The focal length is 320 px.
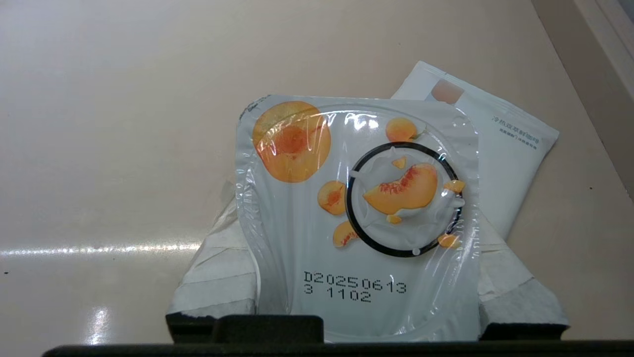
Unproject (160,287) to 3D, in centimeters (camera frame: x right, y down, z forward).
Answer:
(-7.9, 5.3, 16.1)

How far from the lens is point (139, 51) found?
0.238 meters

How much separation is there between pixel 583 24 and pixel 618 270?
16.4cm

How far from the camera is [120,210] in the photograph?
179 mm

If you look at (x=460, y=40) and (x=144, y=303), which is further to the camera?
(x=460, y=40)

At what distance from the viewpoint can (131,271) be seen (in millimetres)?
164

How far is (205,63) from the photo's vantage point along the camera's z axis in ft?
0.765

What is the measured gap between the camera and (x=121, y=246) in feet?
0.557

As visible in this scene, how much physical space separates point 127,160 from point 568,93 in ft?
0.968

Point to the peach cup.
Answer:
(356, 198)

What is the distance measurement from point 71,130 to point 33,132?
23mm

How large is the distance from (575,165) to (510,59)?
0.092 meters

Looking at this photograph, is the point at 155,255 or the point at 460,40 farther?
the point at 460,40

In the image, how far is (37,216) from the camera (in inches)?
6.97

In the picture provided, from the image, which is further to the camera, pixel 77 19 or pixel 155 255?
pixel 77 19

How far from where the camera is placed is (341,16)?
0.259 meters

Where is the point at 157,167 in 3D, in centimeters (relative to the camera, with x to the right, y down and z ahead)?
(-9.6, -0.8, 19.2)

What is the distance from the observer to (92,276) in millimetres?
163
